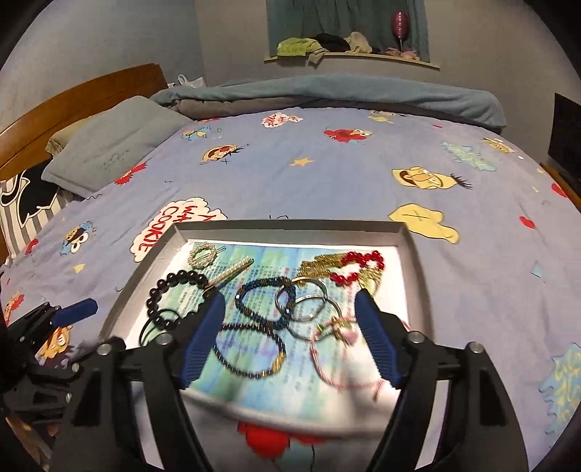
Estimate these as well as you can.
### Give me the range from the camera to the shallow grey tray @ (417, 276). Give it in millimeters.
169mm

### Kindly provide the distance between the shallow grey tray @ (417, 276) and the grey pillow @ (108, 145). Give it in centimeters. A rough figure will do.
99cm

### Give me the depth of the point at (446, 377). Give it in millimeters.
58mm

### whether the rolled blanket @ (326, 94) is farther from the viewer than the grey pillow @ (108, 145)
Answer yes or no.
yes

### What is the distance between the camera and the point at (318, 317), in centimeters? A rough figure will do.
19cm

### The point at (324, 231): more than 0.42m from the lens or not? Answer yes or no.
no

